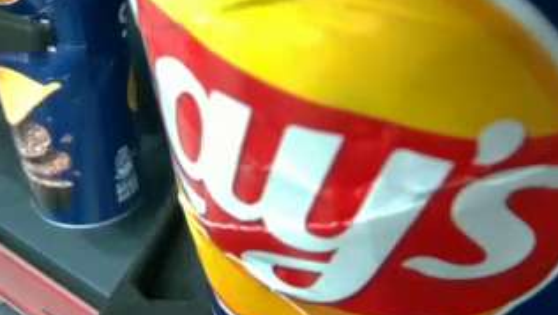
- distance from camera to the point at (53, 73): 274 millimeters
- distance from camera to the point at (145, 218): 406 millimeters
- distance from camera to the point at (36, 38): 256 millimeters
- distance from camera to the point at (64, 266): 394 millimeters
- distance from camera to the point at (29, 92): 280 millimeters
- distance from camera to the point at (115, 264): 390 millimeters
